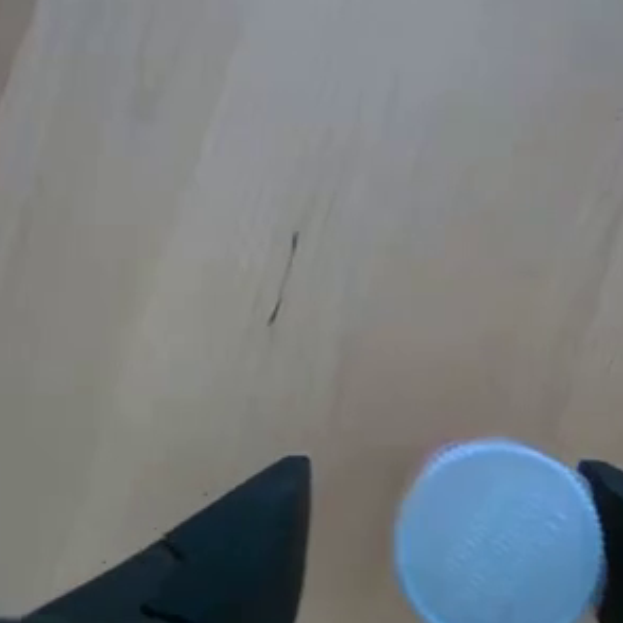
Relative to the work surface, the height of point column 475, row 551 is 59 mm.
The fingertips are 37 mm off the work surface.
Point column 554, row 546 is 59 mm above the work surface.
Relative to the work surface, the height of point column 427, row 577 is 59 mm.
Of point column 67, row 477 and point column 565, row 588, point column 565, row 588 is higher.
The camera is 148 mm above the work surface.
